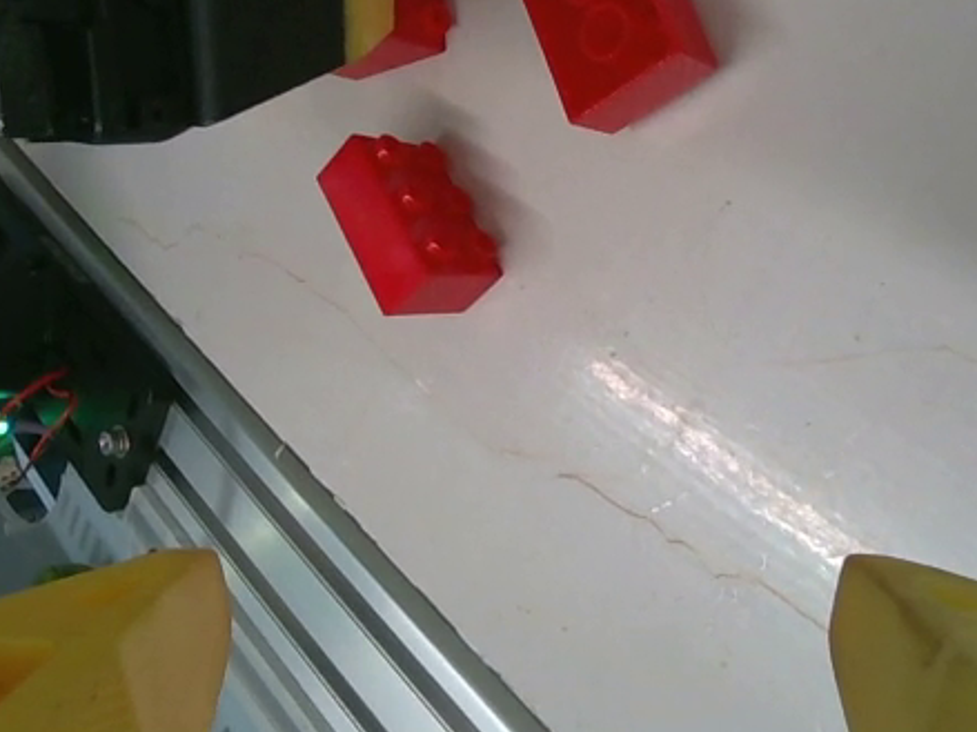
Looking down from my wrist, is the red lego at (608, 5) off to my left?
No.
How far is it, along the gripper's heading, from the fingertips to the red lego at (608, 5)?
13.8 centimetres.
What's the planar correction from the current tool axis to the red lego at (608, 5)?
1.8 centimetres right / 3.9 centimetres up.
